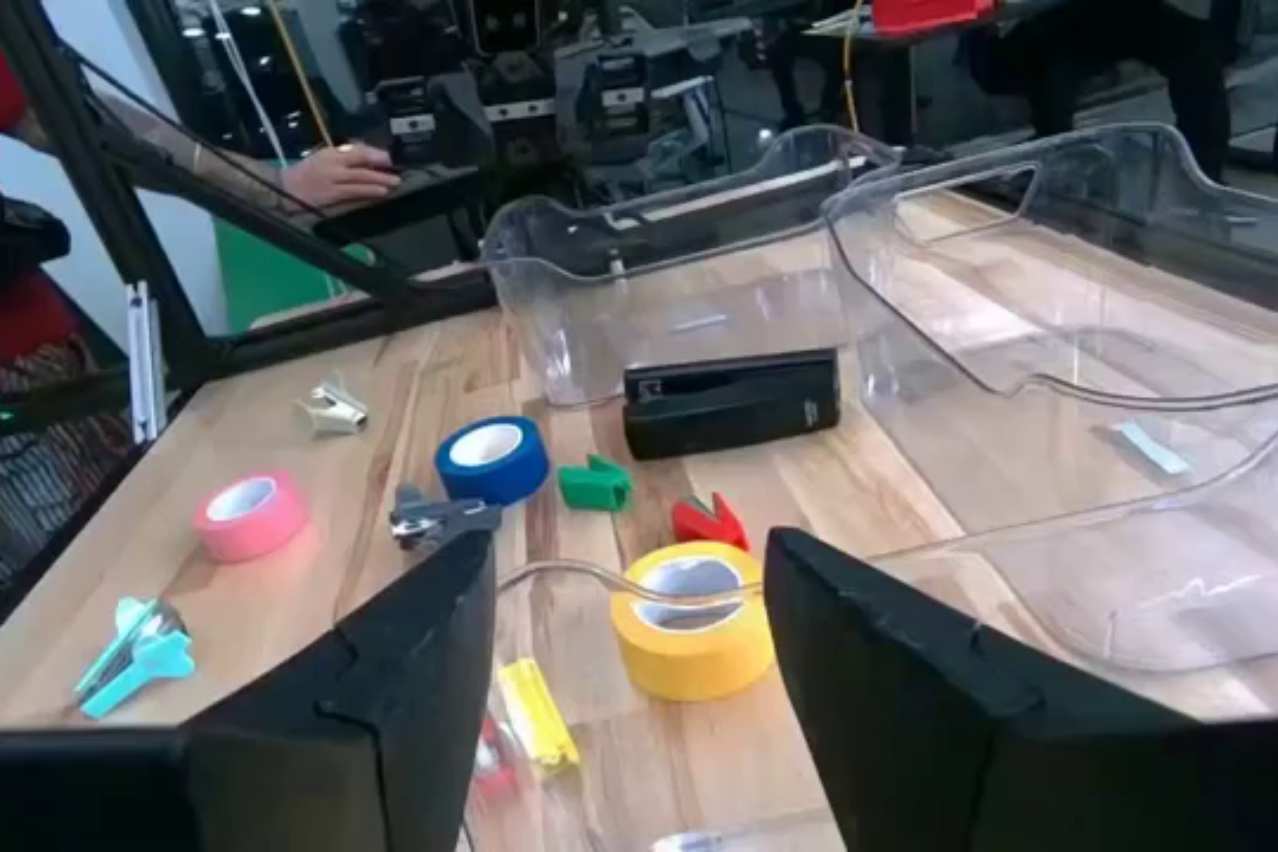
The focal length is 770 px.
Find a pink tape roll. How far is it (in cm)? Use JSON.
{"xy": [252, 519], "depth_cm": 43.2}
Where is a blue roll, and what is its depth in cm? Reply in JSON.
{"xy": [493, 457], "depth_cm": 43.9}
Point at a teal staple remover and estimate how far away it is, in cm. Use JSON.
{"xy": [145, 654], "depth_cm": 35.5}
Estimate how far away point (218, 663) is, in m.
0.36
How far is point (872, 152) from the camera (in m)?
0.48
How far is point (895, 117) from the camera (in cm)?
266.8
